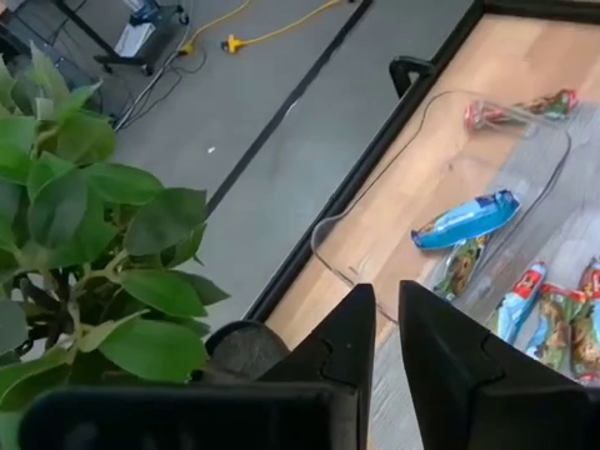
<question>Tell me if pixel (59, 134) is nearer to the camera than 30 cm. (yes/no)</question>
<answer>yes</answer>
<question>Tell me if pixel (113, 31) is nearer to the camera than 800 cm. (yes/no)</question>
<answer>yes</answer>
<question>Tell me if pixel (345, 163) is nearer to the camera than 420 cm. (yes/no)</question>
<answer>yes</answer>
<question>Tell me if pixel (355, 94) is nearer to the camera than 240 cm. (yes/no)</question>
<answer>yes</answer>
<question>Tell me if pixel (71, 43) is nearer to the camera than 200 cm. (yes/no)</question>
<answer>no</answer>
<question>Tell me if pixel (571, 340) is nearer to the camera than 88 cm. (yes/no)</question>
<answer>yes</answer>
